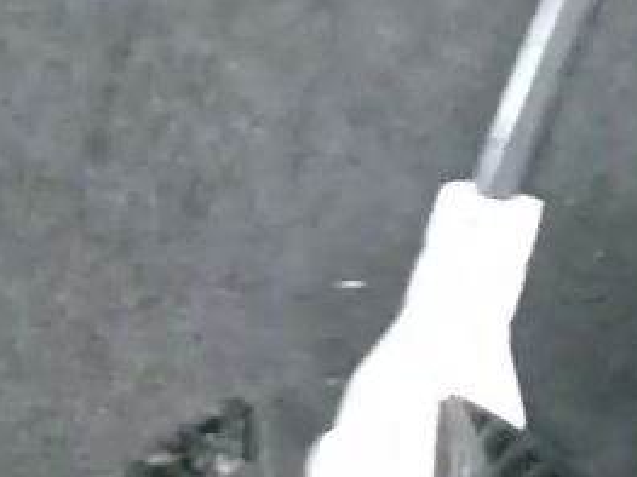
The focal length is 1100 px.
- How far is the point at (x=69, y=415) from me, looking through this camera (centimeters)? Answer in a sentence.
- The depth of the point at (x=69, y=415) is 11.9 centimeters.
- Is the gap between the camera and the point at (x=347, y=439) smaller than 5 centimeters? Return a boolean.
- false
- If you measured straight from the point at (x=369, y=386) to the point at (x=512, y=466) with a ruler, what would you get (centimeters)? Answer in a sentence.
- The vector from the point at (x=369, y=386) to the point at (x=512, y=466) has a length of 1.7 centimeters.
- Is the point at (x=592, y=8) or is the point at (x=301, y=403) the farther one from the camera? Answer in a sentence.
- Of the point at (x=592, y=8) and the point at (x=301, y=403), the one sitting further away is the point at (x=301, y=403).
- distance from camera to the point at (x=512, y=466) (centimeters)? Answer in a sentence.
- The camera is separated from the point at (x=512, y=466) by 10.7 centimeters.
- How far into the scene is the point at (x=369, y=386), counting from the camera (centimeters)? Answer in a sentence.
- In this image, the depth of the point at (x=369, y=386) is roughly 11.5 centimeters.
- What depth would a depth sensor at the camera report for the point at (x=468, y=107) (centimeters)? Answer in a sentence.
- The depth at the point at (x=468, y=107) is 10.0 centimeters.
